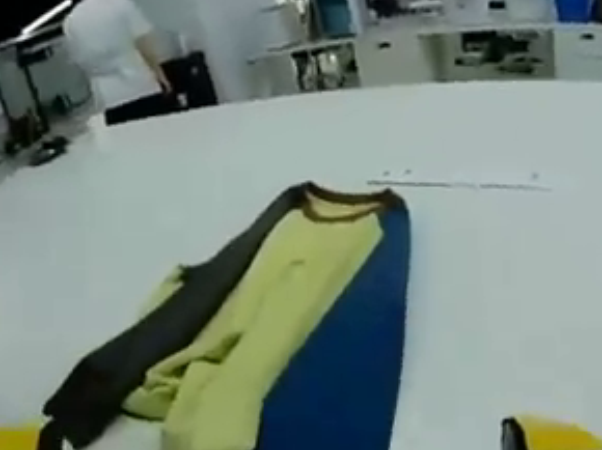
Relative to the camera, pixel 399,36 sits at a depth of 2.3 m.
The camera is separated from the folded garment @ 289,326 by 0.4 m.
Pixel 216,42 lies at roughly 2.8 m from the camera.
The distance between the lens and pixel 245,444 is 0.3 m.
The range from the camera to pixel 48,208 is 1.0 m.
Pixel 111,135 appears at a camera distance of 1.6 m.
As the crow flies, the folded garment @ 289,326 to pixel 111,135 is 1.5 m.
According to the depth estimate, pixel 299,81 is 3.6 m from the camera.
